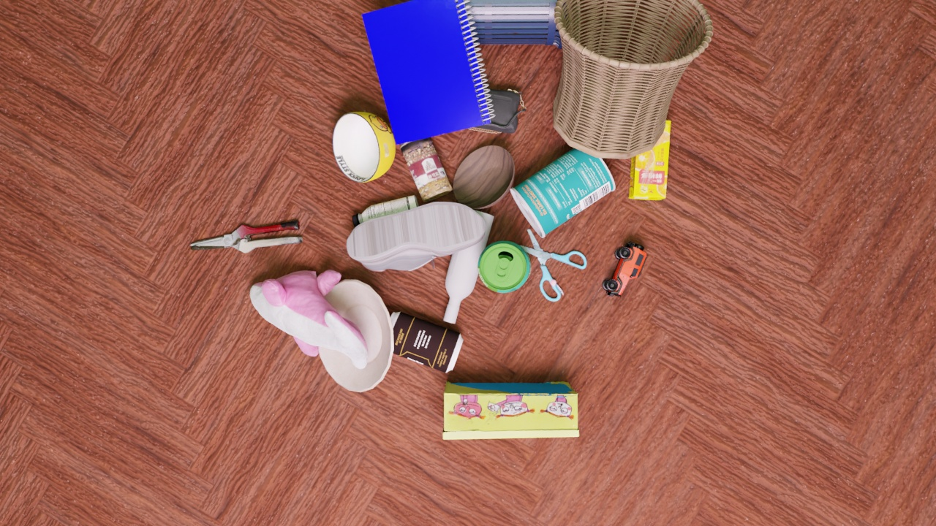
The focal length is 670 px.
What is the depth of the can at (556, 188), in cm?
112.8
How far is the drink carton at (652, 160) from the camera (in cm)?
115.4
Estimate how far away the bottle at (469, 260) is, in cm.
115.3
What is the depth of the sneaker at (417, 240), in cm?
113.6
